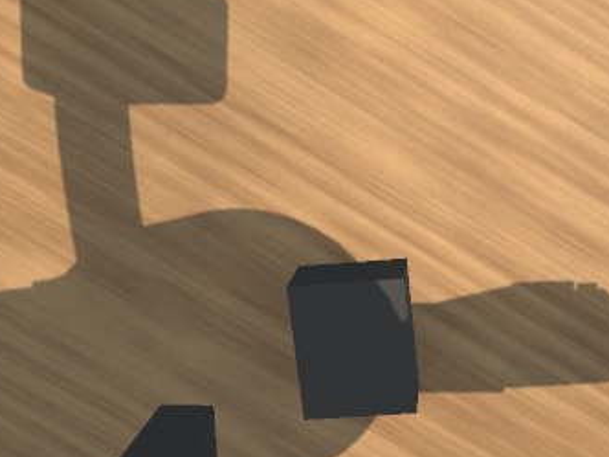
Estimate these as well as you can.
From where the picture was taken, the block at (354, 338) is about 7.0 inches away.
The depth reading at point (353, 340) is 7.0 inches.
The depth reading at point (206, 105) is 7.2 inches.
